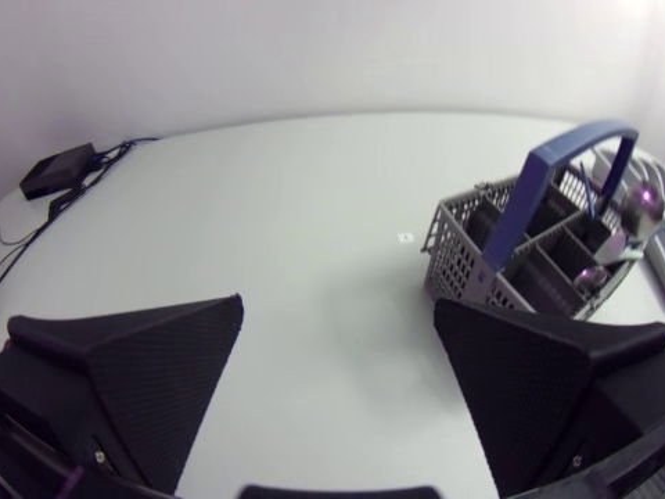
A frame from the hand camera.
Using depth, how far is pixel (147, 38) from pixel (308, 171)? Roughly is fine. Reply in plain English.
The direct distance between pixel (147, 38) and pixel (308, 171) works out to 19 in.
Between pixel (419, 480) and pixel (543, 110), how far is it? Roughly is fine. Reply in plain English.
Taking depth into account, pixel (543, 110) and pixel (419, 480) are 34 in apart.
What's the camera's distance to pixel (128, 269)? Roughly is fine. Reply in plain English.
Pixel (128, 269) lies at roughly 15 in from the camera.
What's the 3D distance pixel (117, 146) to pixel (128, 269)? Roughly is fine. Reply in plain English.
Between pixel (117, 146) and pixel (128, 269), the distance is 17 in.
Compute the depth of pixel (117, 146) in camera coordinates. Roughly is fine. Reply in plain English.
Pixel (117, 146) is at a depth of 24 in.
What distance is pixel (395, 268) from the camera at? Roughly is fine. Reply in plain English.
Pixel (395, 268) appears at a camera distance of 14 in.
